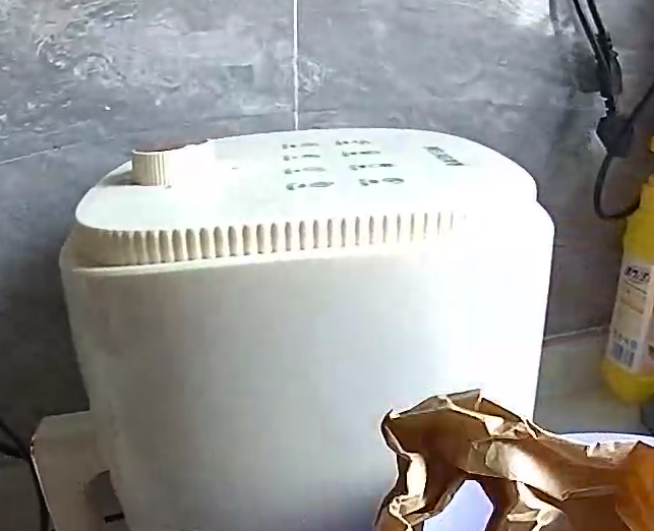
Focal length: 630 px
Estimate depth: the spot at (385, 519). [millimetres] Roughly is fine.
100 mm
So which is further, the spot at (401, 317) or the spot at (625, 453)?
the spot at (401, 317)
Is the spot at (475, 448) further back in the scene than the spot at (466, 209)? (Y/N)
N
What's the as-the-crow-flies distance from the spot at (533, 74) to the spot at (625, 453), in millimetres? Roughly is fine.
401 mm
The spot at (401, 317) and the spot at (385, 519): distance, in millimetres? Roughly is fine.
105 mm
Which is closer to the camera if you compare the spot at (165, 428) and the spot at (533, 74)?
the spot at (165, 428)
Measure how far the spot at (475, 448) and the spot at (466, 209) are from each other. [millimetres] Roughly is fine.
112 mm
